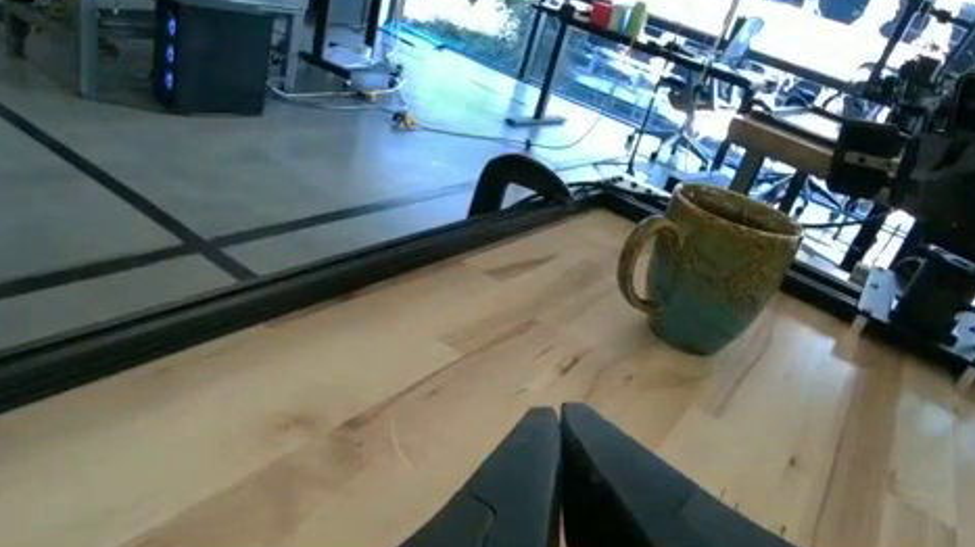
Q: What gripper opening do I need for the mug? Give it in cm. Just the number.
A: 11.0
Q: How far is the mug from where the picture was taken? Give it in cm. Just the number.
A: 46.8
